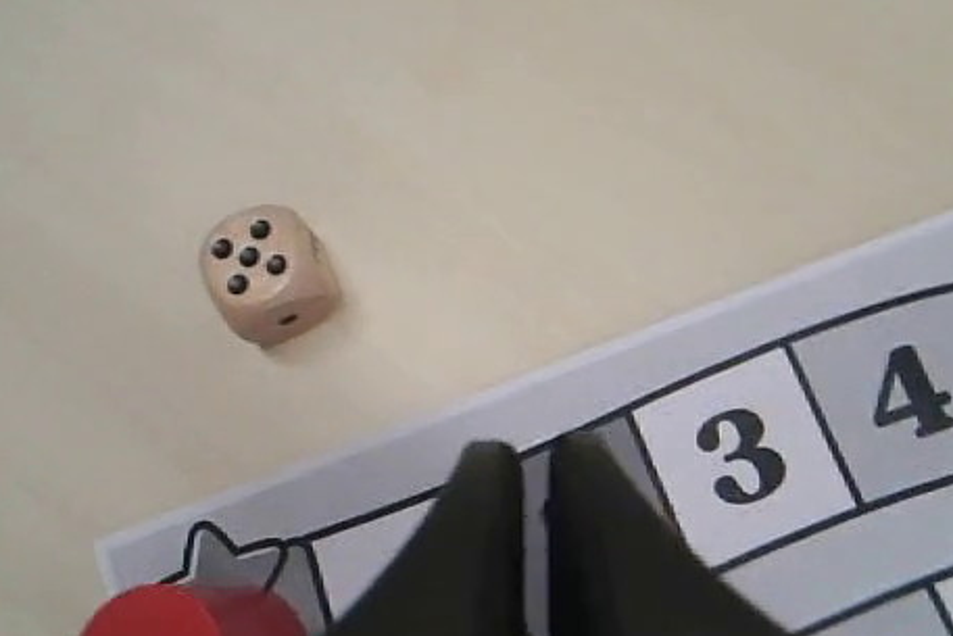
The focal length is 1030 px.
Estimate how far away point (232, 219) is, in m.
0.278
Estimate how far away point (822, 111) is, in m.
0.293
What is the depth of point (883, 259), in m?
0.278
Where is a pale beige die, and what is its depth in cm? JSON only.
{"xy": [270, 278], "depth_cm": 27.0}
